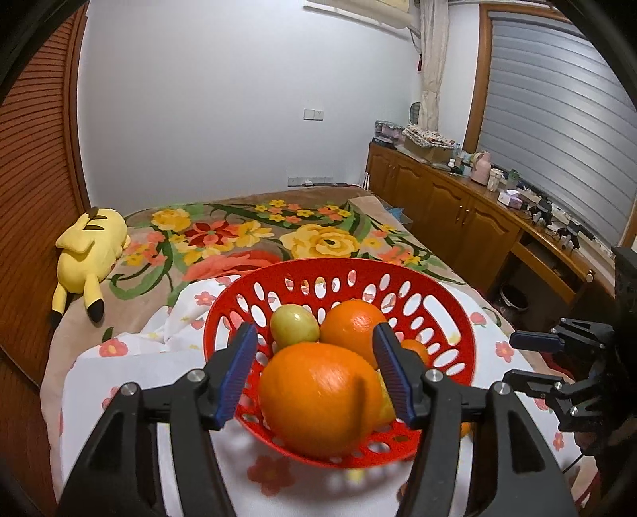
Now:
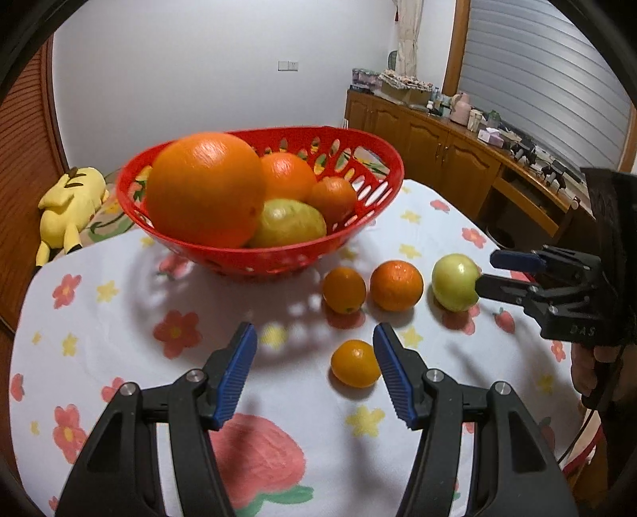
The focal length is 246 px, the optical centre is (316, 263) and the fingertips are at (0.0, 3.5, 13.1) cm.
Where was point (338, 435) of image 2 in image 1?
out of view
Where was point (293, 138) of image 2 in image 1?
[361, 271]
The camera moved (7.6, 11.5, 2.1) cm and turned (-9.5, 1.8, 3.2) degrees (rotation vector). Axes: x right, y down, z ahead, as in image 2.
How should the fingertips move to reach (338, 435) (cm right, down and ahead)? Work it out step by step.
In image 1: out of view, so can't triangulate
Depth by eye ≈ 13.2 cm
Right of the camera ≈ 1.4 cm
Down from the camera ≈ 11.3 cm
From the fingertips = (right, down, depth) − fingertips = (1.4, 11.3, 13.2) − (0.0, 3.5, 13.1) = (1.4, 7.8, 0.1) cm
Between the fingers? no
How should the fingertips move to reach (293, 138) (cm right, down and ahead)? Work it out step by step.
In image 1: (361, 271)
Lens distortion: too large to triangulate
Depth by eye ≈ 28.0 cm
Right of the camera ≈ -2.9 cm
Down from the camera ≈ -15.8 cm
From the fingertips = (right, down, depth) − fingertips = (-2.9, -15.8, 28.0) − (0.0, 3.5, 13.1) = (-2.9, -19.3, 14.9) cm
Between the fingers? no
